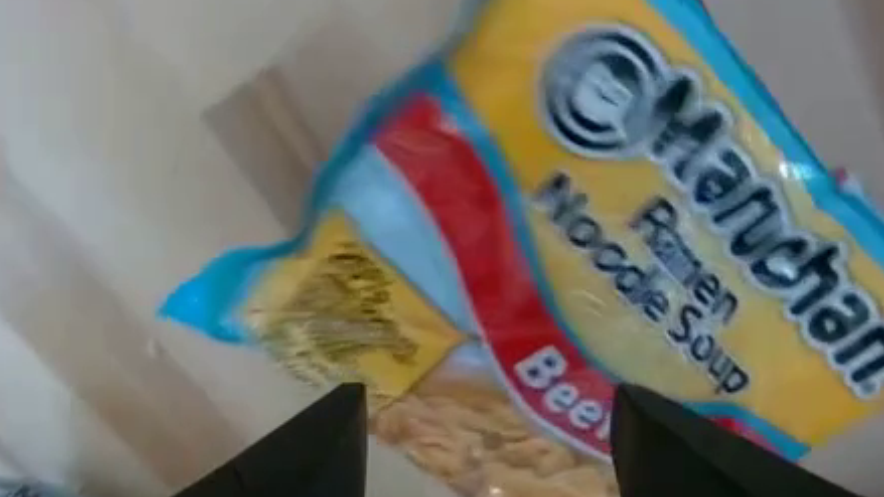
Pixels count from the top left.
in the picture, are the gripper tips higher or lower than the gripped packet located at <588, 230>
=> The gripper tips are lower in the picture.
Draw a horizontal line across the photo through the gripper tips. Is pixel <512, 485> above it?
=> No.
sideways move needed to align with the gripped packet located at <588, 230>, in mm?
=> 19mm to the right or so.
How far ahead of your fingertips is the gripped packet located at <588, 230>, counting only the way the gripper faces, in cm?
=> 2.5cm in the pointing direction.
